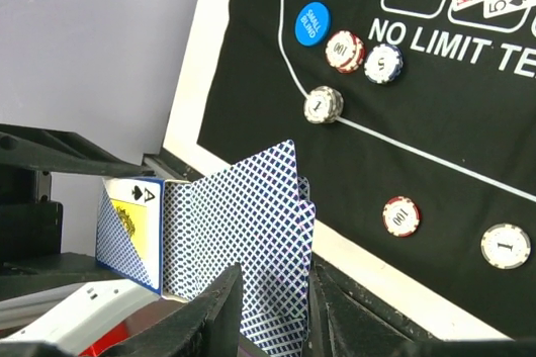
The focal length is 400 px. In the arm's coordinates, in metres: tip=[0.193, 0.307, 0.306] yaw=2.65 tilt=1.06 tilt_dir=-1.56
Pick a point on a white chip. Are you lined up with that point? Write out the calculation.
White chip: at (505, 241)
Where the gripper would land, going straight down: (485, 240)
Gap right in the image ≈ 0.017 m
Gap up in the image ≈ 0.001 m
Image right, in the arm's axes = (cos(yaw), sin(yaw)) = (cos(2.65), sin(2.65)) = (-0.882, 0.472)
Image up, in the arm's axes = (-sin(yaw), cos(yaw)) = (-0.472, -0.882)
Move = gap right · image right + gap up · image up = 0.017 · (-0.882, 0.472) + 0.001 · (-0.472, -0.882) = (-0.015, 0.007) m
New position = tip + move = (0.193, 0.307) + (-0.015, 0.007) = (0.178, 0.314) m
Distance to move = √((-0.015)² + 0.007²) = 0.017 m
Lined up (within 0.02 m)? 0.017 < 0.02, so yes
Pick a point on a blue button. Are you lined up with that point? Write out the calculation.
Blue button: at (314, 18)
Where the gripper would land, going straight down: (485, 240)
Gap right in the image ≈ -0.189 m
Gap up in the image ≈ 0.265 m
Image right, in the arm's axes = (cos(yaw), sin(yaw)) = (cos(2.65), sin(2.65)) = (-0.882, 0.472)
Image up, in the arm's axes = (-sin(yaw), cos(yaw)) = (-0.472, -0.882)
Move = gap right · image right + gap up · image up = -0.189 · (-0.882, 0.472) + 0.265 · (-0.472, -0.882) = (0.042, -0.323) m
New position = tip + move = (0.193, 0.307) + (0.042, -0.323) = (0.235, -0.016) m
Distance to move = √(0.042² + (-0.323)²) = 0.326 m
Lined up (within 0.02 m)? 0.326 ≥ 0.02, so no
